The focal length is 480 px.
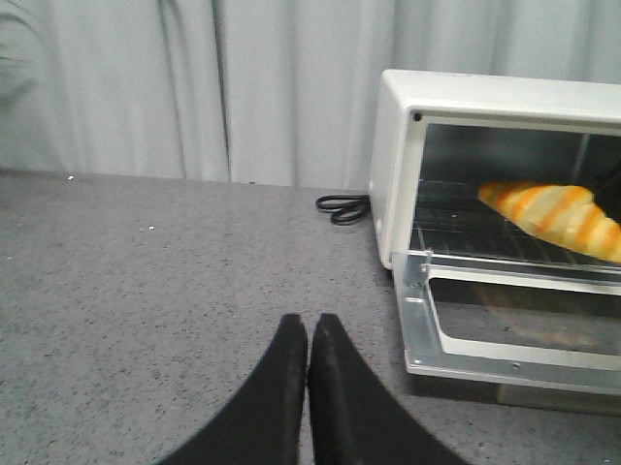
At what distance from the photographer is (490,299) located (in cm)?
50.0

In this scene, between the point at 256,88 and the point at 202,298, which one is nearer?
the point at 202,298

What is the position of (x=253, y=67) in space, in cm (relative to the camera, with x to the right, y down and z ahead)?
(-8.3, -21.0, 69.1)

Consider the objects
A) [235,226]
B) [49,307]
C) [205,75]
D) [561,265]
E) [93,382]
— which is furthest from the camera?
[205,75]

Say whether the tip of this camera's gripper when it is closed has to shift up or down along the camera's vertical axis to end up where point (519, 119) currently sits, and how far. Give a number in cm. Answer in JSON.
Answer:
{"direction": "up", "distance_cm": 11.6}

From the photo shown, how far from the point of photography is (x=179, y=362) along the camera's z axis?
40.2 cm

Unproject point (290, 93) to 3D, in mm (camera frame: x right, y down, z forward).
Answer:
(-30, -178, 713)

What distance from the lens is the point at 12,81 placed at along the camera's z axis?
2.312 ft

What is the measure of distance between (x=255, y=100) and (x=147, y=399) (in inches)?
18.31

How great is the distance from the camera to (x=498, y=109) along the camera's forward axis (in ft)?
1.380

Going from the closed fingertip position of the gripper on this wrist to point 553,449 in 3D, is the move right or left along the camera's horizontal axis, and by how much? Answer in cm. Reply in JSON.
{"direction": "right", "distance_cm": 17.1}

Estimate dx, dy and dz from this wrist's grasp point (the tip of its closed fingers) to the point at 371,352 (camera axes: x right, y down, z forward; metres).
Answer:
(0.054, 0.090, 0.307)

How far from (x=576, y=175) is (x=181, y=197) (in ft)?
1.768

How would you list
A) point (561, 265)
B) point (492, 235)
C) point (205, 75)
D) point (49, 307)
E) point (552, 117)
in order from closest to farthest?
1. point (552, 117)
2. point (49, 307)
3. point (561, 265)
4. point (492, 235)
5. point (205, 75)

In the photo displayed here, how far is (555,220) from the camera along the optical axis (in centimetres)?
45.0

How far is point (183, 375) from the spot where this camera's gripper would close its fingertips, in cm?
30.8

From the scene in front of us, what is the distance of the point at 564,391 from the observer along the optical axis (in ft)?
1.180

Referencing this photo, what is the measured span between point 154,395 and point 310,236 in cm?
29.2

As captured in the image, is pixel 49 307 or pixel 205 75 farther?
pixel 205 75

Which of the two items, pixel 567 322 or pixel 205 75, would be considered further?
pixel 205 75

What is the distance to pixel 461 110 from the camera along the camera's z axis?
422 mm

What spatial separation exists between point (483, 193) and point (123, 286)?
397 millimetres

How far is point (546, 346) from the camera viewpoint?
1.431 feet

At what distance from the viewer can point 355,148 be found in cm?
73.4

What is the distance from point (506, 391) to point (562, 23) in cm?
52.4

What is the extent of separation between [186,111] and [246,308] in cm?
37.1

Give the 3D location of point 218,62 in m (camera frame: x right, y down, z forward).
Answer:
(-0.134, -0.220, 0.700)
